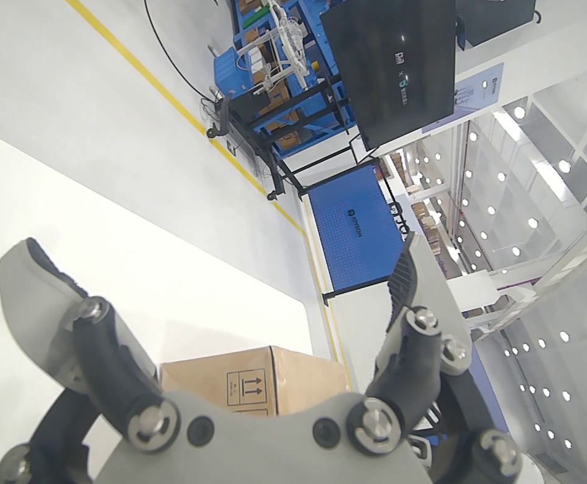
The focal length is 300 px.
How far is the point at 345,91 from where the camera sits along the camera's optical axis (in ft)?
7.27

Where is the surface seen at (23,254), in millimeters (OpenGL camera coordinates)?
(-80, -4, -78)

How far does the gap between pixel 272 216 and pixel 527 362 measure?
614.9 centimetres

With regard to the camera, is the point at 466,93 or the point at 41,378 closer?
the point at 41,378

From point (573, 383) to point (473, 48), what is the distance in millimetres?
5921

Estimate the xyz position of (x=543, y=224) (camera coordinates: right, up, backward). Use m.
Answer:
(4.115, 0.288, -5.024)

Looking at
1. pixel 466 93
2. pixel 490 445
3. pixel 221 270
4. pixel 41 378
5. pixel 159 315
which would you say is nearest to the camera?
pixel 490 445

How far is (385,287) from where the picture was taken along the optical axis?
3.21 m

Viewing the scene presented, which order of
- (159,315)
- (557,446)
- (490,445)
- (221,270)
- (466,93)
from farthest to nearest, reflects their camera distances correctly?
(557,446) > (466,93) > (221,270) > (159,315) > (490,445)

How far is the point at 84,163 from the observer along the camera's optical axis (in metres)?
1.08

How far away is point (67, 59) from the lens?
114.3 centimetres

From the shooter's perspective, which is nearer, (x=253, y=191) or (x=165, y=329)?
(x=165, y=329)

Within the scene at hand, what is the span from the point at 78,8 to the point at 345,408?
2.06 metres

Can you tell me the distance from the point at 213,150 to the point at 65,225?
2012 mm

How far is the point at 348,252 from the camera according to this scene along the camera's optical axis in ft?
11.54

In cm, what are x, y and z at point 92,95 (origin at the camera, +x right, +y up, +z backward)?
(-92.8, 67.7, -121.8)

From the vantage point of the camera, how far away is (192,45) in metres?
2.44

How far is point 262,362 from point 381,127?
2.68 meters

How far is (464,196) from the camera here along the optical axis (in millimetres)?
6262

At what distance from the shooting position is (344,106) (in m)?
2.52

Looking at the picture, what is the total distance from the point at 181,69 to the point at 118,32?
2.053 feet

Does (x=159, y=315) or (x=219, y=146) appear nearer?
(x=159, y=315)

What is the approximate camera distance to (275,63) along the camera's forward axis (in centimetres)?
278.8
